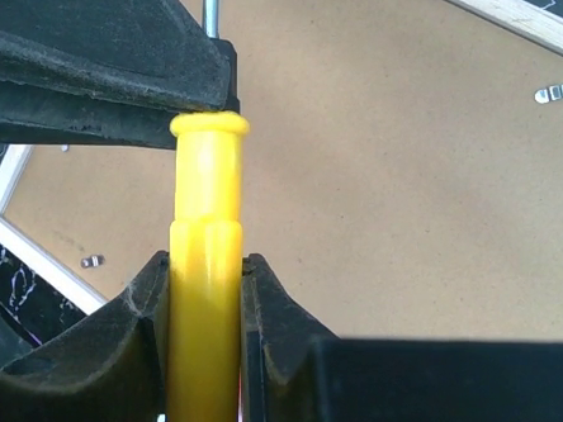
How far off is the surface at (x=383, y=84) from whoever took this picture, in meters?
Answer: Its depth is about 0.356 m.
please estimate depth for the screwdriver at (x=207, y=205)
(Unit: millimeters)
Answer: Somewhere near 123 mm.
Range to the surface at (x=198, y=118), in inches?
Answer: 4.9 in from the camera.
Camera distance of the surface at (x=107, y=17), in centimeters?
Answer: Its depth is about 11.9 cm.
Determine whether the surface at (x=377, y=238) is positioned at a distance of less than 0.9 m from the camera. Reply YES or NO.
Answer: YES
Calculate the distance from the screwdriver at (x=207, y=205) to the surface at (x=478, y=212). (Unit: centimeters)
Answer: I'd say 25.9 cm.
